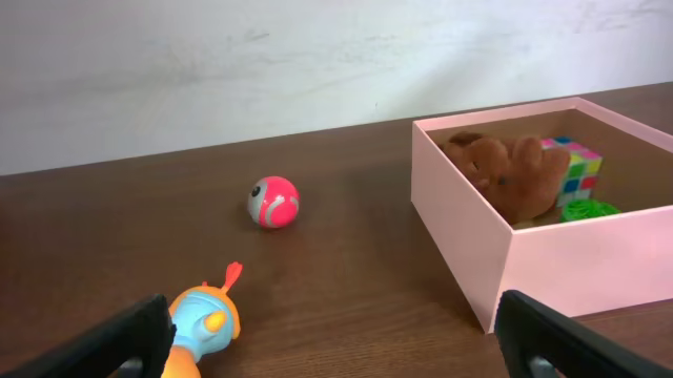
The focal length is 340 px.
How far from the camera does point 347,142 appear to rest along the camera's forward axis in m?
0.576

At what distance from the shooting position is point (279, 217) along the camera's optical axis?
1.227 ft

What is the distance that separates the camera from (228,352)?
27.3 centimetres

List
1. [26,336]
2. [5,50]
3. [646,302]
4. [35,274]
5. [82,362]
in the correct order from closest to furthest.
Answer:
[82,362], [646,302], [26,336], [35,274], [5,50]

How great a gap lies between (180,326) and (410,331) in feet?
0.569

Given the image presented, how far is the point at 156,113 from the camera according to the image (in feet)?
1.902

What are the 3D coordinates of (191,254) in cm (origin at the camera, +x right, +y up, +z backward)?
(-16.5, -7.2, -37.8)

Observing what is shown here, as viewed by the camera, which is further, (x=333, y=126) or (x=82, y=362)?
(x=333, y=126)

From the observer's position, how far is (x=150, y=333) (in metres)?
0.085

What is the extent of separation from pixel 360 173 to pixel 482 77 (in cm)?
31.4

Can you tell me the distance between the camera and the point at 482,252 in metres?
0.251

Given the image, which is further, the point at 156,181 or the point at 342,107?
the point at 342,107

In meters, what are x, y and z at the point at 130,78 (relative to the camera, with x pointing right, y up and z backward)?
(-0.337, 0.181, -0.545)

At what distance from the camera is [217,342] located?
24.7cm

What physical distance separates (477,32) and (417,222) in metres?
0.379

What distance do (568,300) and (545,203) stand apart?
0.100 metres

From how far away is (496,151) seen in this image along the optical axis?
1.009 ft

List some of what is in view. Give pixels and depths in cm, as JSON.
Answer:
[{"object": "container", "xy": [547, 261], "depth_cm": 22.3}, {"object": "pale wall", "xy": [314, 63], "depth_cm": 56.5}, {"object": "blue-and-orange toy", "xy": [200, 326], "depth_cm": 24.0}]
